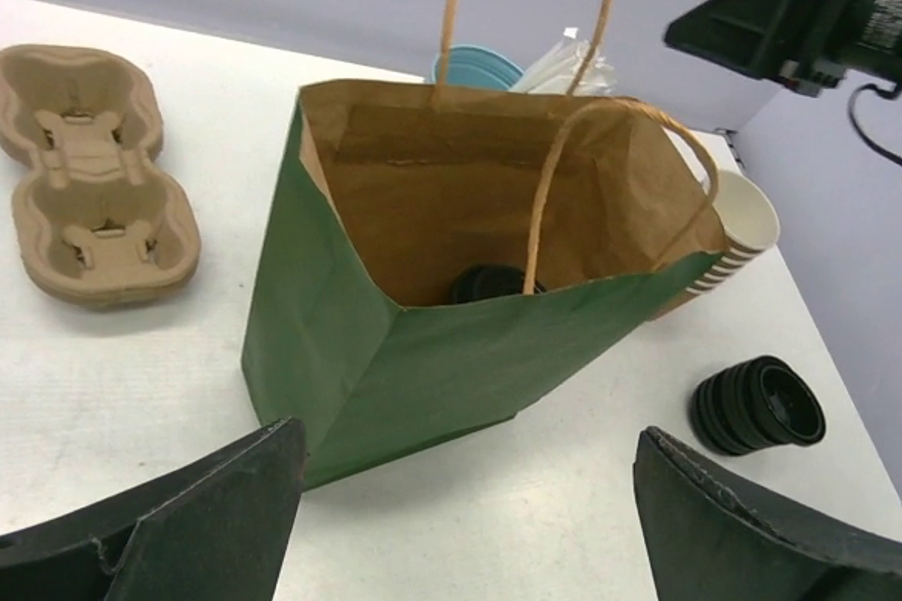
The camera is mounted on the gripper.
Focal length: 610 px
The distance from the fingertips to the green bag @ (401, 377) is 143 mm.
